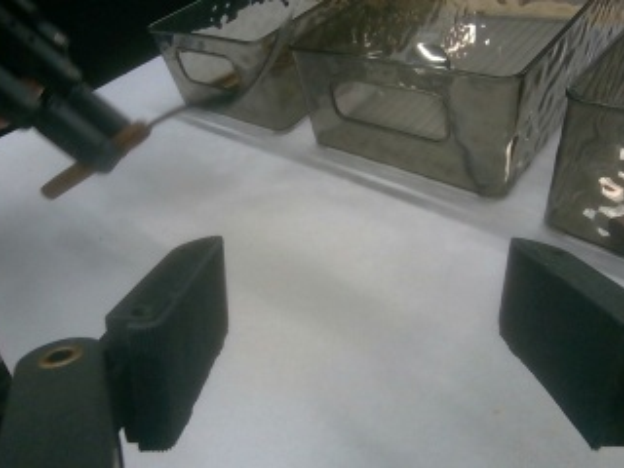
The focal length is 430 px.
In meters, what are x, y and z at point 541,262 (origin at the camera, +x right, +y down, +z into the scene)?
(0.045, 0.006, 0.081)

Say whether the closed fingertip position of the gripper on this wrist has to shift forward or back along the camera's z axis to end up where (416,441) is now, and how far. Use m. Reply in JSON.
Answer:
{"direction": "forward", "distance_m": 0.054}

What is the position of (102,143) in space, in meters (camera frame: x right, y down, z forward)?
(-0.114, -0.050, 0.235)

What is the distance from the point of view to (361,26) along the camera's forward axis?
0.330 meters

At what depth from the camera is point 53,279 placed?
0.287 m

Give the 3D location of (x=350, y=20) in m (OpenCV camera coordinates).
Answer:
(0.029, -0.162, 0.319)

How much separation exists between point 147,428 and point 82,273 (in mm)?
248

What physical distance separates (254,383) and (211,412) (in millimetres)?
23

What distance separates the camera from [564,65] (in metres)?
0.234

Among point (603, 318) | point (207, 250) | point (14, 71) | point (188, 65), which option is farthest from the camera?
point (188, 65)

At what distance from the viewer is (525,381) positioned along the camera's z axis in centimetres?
17.2

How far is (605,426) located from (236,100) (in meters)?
0.348

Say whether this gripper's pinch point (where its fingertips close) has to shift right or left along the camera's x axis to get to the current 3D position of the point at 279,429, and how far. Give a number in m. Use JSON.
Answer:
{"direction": "left", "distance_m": 0.026}

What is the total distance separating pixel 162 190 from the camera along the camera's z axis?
13.08 inches

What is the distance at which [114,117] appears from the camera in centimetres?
24.4

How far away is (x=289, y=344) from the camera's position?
21.1 cm

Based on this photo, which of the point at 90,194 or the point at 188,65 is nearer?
the point at 90,194

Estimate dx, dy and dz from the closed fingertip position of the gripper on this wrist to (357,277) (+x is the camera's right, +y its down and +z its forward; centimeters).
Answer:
(1.3, 1.7, 11.8)

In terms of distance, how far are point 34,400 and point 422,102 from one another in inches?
10.62

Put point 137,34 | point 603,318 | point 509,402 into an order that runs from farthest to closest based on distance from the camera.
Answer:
point 137,34, point 509,402, point 603,318

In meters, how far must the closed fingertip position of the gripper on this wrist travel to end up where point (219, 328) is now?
0.040

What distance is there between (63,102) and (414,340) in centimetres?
22.2

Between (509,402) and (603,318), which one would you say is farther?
(509,402)

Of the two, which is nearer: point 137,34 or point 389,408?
point 389,408

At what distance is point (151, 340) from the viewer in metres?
0.066

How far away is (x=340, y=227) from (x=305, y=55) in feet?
0.369

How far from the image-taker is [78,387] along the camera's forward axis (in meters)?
0.059
